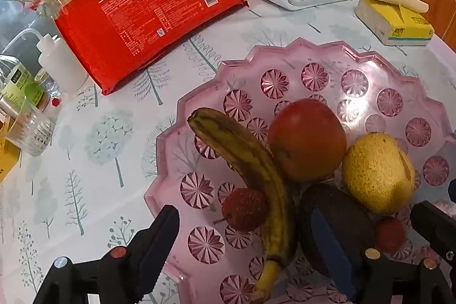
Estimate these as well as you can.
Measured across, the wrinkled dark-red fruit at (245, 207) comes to 0.033 m.
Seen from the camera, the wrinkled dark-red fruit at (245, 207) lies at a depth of 0.151 m.
